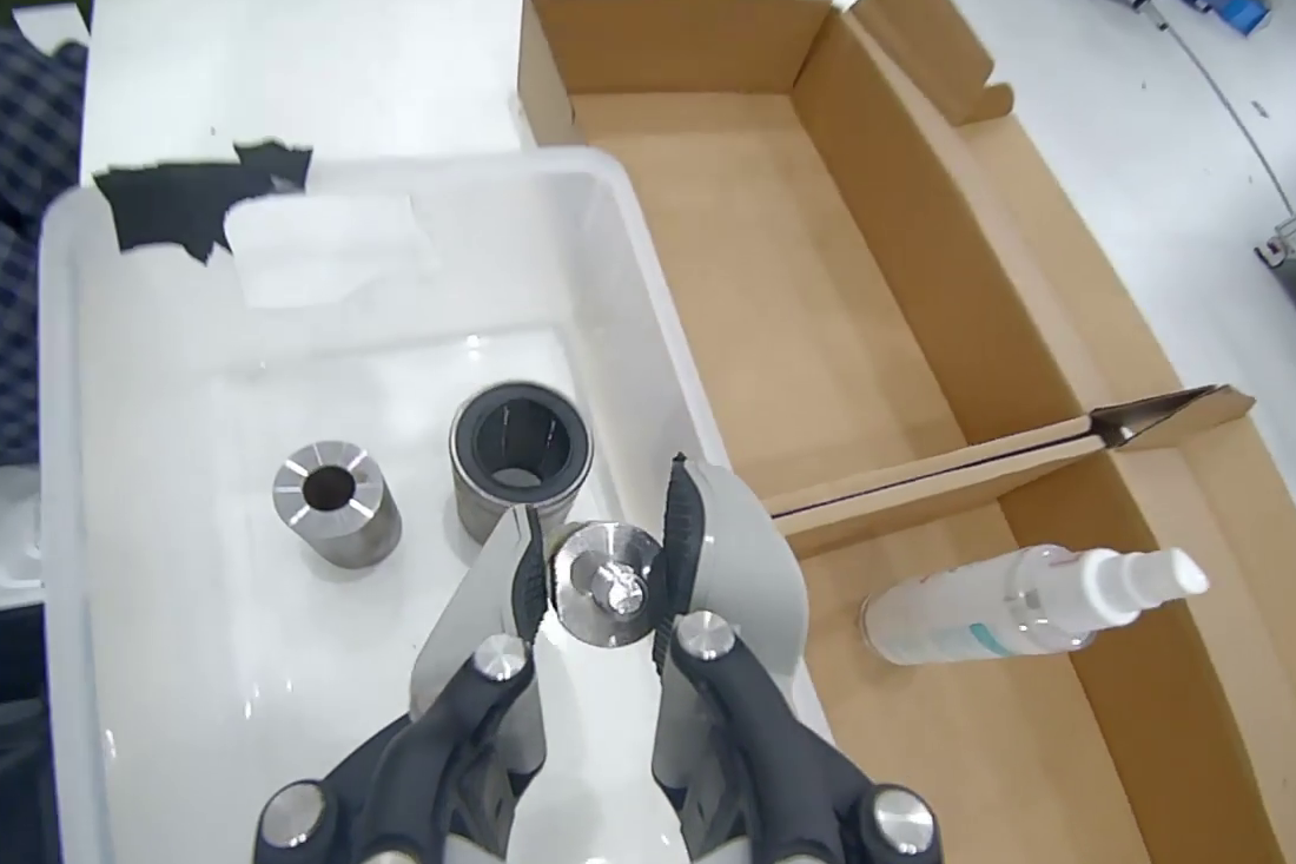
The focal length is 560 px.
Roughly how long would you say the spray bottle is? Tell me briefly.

13.9 centimeters.

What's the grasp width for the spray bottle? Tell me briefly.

Close to 4.0 centimeters.

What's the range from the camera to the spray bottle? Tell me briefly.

That's 19.6 centimeters.

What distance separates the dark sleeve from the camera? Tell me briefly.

Approximately 24.1 centimeters.

